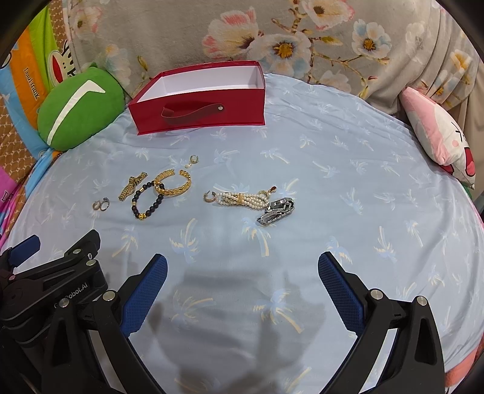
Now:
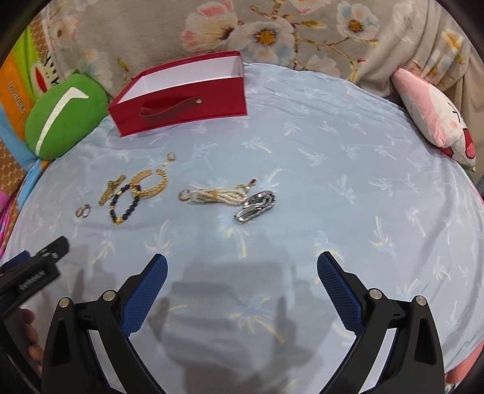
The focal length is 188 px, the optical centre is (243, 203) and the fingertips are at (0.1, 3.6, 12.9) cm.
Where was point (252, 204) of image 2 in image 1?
[273, 209]
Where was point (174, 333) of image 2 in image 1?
[199, 325]
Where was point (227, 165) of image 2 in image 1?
[248, 171]
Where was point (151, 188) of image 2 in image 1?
[176, 187]
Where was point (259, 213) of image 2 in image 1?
[280, 218]
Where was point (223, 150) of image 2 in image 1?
[243, 157]
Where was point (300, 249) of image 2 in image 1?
[315, 252]
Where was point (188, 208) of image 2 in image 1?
[214, 209]
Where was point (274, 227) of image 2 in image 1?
[293, 231]
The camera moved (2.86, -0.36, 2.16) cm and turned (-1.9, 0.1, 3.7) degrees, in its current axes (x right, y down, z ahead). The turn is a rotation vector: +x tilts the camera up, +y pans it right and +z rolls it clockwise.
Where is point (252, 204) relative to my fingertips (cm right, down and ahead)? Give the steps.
In image 1: (273, 209)
Lens distortion: small
Corrected for the turn = (273, 209) rotated by (1.9, -0.1, -3.7) degrees = (273, 201)
Disparity in x = 273 − 252 = 21 px
Pixels from centre = 273 − 243 = 30 px
Depth = (focal length × move right − pixels from centre × move ahead) / disparity = (188 × 2.86 − 30 × 2.16) / 21 = (537.68 − 64.8) / 21 = 472.88 / 21 = 22.5 cm
Right of the camera = (x − centre x) × depth / focal length = (252 − 243) × 22.5 / 188 = 1.1 cm
Down from the camera = (y − centre y) × depth / focal length = (204 − 203) × 22.5 / 188 = 0.1 cm
From the fingertips = (right, down, depth) − fingertips = (1.1, 0.1, 22.5) − (0.1, 3.6, 12.9) = (1.0, -3.5, 9.6) cm
Would the fingertips close on that exact spot? no
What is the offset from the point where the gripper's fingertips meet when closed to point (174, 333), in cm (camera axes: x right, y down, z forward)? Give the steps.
In image 1: (199, 325)
Lens distortion: too large to triangulate
Estimated depth ≈ 13.6 cm
Right of the camera ≈ -6.4 cm
Down from the camera ≈ 12.1 cm
From the fingertips = (right, down, depth) − fingertips = (-6.4, 12.1, 13.6) − (0.1, 3.6, 12.9) = (-6.5, 8.5, 0.7) cm
Would the fingertips close on that exact spot? no
